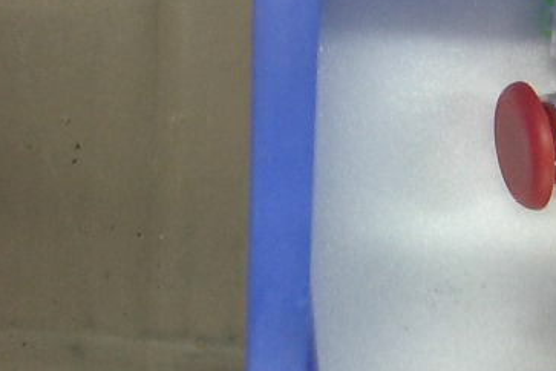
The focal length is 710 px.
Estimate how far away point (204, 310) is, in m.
0.270
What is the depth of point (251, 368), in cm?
13.0
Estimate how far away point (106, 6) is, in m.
0.250
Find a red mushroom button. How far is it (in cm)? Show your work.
Pixel: (538, 146)
Endpoints: (514, 84), (536, 209)
Span in pixels = sqrt((536 - 514)^2 + (209 - 84)^2) = 127 px
Real span: about 3.8 cm
Depth = focal length * real span / span in pixels = 710 * 3.8 / 127 = 21.2 cm
